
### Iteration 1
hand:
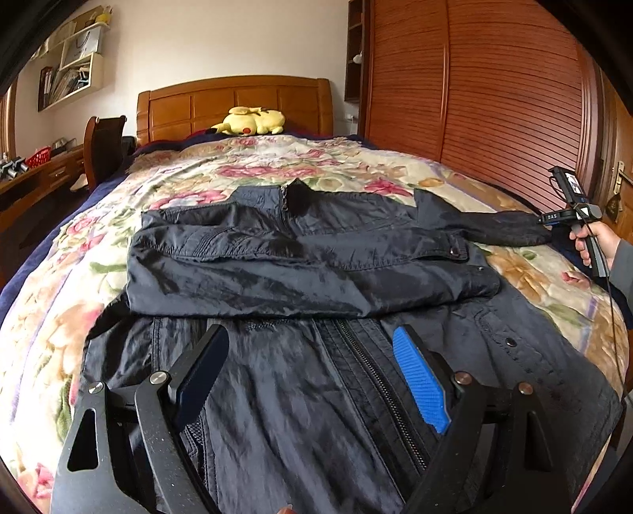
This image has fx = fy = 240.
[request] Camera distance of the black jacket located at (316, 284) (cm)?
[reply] 25.5
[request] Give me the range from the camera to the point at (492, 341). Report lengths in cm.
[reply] 18.6
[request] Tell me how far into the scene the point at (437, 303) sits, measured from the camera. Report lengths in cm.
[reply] 23.8
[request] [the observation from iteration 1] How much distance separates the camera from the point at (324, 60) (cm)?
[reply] 137.4
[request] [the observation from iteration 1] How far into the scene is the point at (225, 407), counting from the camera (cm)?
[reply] 14.7

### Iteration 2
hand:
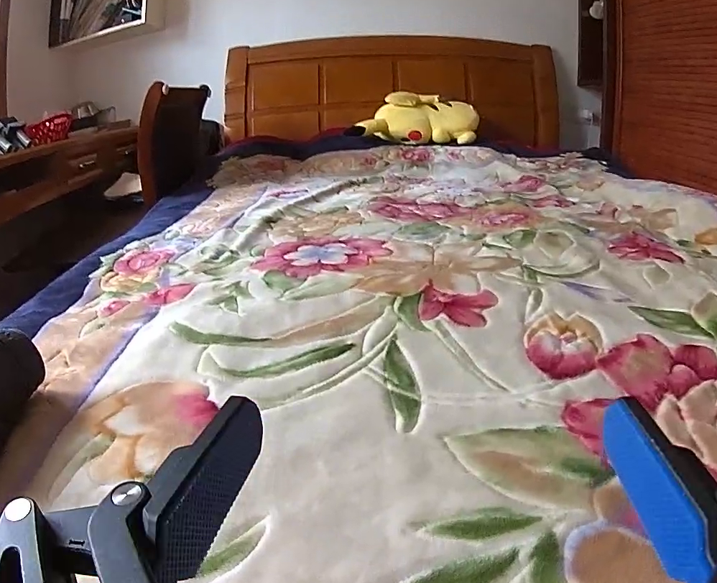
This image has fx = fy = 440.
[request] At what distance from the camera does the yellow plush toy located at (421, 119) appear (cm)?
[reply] 154.4
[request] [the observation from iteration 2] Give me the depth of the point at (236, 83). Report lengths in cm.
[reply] 164.9
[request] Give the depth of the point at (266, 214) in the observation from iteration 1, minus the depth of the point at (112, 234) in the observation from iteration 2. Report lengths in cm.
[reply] -69.8
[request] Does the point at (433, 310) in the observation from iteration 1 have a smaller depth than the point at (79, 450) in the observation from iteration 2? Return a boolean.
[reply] true
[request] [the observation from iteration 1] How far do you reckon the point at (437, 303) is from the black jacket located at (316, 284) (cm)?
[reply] 13.5
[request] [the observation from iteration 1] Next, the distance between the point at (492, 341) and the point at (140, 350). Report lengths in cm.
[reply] 34.1
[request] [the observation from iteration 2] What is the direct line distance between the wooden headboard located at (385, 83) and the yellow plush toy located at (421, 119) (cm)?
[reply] 27.6
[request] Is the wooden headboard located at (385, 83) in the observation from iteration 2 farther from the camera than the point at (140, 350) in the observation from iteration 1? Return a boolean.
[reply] true
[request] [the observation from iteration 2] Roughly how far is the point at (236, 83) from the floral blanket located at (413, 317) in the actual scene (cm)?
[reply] 158.0
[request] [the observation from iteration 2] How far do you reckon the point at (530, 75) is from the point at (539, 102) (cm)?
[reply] 13.2
